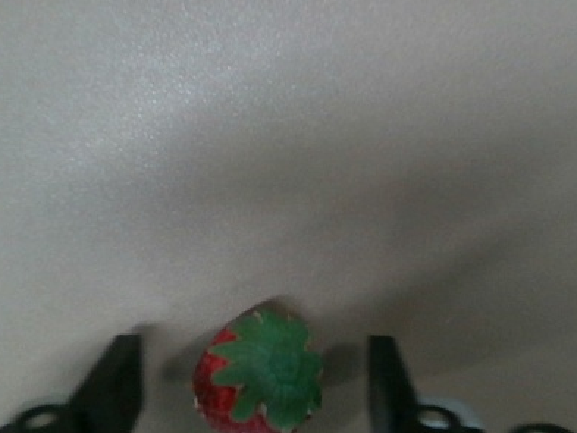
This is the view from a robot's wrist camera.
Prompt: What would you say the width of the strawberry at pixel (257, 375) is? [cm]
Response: 3.4cm

